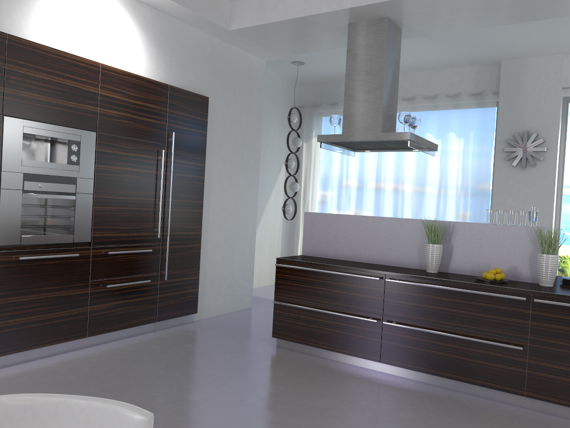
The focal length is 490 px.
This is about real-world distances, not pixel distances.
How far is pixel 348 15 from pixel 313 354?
10.5 feet

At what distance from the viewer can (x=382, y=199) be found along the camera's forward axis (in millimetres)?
7772

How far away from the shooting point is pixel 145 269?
4.83 m

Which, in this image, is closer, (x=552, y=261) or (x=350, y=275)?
(x=552, y=261)

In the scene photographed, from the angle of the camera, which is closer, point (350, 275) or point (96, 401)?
point (96, 401)

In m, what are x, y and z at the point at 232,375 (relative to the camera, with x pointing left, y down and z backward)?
(0.41, 1.27, -3.89)

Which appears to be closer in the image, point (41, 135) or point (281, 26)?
point (41, 135)

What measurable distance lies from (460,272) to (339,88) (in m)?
4.83

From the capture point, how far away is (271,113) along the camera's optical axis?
808 cm

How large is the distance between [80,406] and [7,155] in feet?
9.69

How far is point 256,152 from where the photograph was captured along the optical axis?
6.35 m

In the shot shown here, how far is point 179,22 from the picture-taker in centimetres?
511

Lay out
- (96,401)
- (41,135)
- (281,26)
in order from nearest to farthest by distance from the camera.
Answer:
(96,401), (41,135), (281,26)

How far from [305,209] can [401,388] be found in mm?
4925

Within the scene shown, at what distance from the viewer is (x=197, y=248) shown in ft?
17.8

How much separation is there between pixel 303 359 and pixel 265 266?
151 inches

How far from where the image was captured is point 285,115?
8419 millimetres

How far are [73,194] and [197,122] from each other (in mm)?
1671

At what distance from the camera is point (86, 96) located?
4.19 meters

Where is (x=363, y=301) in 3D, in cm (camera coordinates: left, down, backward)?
(-67, 75, -421)

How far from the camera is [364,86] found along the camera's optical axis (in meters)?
4.82

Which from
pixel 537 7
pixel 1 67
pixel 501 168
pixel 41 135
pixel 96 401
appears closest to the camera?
pixel 96 401

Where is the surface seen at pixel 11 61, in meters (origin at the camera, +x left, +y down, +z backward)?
(2.02, -1.13, -3.65)
